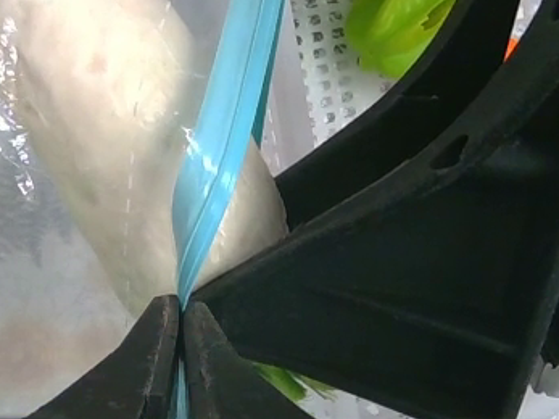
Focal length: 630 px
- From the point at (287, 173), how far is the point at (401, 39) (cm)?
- Approximately 18.5 cm.
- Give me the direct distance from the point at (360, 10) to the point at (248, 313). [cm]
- Approximately 25.4 cm.
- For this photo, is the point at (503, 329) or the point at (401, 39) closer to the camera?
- The point at (503, 329).
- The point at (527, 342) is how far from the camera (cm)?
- Approximately 13.7 cm.
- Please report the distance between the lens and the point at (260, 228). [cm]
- Approximately 16.5 cm.
